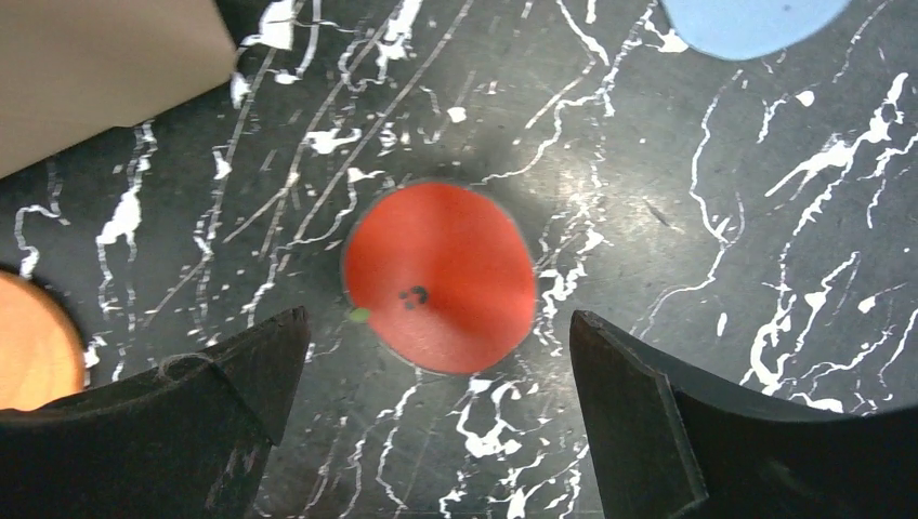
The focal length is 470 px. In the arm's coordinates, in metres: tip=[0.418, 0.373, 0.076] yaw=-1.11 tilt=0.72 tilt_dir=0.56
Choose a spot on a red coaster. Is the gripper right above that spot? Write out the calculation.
Red coaster: at (437, 264)
Spot straight below the gripper: (451, 286)
Error right in the image ≈ -0.005 m
Error up in the image ≈ 0.009 m
Image right, in the arm's axes = (cos(yaw), sin(yaw)) = (cos(-1.11), sin(-1.11)) = (0.445, -0.896)
Image up, in the arm's axes = (-sin(yaw), cos(yaw)) = (0.896, 0.445)
Move = error right × image right + error up × image up = -0.005 × (0.445, -0.896) + 0.009 × (0.896, 0.445) = (0.006, 0.008) m
New position = tip + move = (0.418, 0.373) + (0.006, 0.008) = (0.424, 0.381) m
Length of the move = √(0.006² + 0.008²) = 0.010 m
Lined up (within 0.02 m)? 0.010 < 0.02, so yes
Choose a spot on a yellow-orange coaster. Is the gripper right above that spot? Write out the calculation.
Yellow-orange coaster: at (42, 367)
Spot straight below the gripper: (451, 286)
Error right in the image ≈ -0.190 m
Error up in the image ≈ -0.039 m
Image right, in the arm's axes = (cos(yaw), sin(yaw)) = (cos(-1.11), sin(-1.11)) = (0.445, -0.896)
Image up, in the arm's axes = (-sin(yaw), cos(yaw)) = (0.896, 0.445)
Move = error right × image right + error up × image up = -0.190 × (0.445, -0.896) + (-0.039) × (0.896, 0.445) = (-0.119, 0.153) m
New position = tip + move = (0.418, 0.373) + (-0.119, 0.153) = (0.299, 0.526) m
Length of the move = √((-0.119)² + 0.153²) = 0.194 m
Lined up (within 0.02 m)? 0.194 ≥ 0.02, so no
